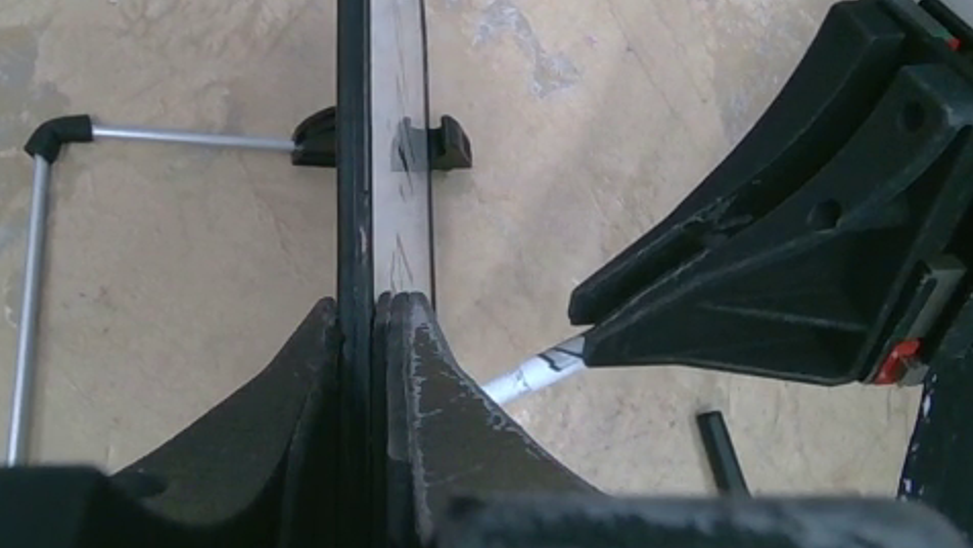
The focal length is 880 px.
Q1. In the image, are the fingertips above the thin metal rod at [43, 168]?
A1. no

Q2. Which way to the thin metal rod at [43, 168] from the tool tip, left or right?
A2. left

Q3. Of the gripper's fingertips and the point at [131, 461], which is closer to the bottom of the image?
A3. the point at [131, 461]

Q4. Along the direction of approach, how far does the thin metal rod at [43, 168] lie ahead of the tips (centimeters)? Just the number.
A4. 13.3

